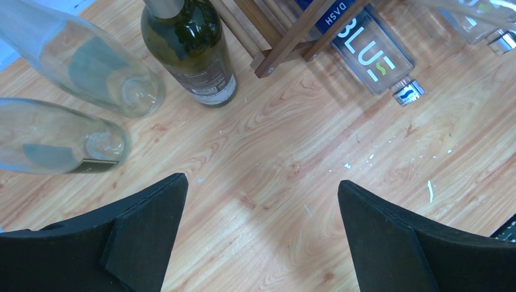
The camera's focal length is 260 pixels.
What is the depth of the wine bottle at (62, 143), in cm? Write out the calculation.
True size ≈ 7.5 cm
Opposite edges: (60, 173), (66, 107)
Size in pixels = √((66 − 60)² + (173 − 107)²) = 66 px
Depth = focal length × true size / size in pixels = 260 × 7.5 / 66 = 29.5 cm
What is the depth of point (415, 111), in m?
0.421
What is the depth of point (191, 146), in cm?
41.8
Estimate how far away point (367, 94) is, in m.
0.424
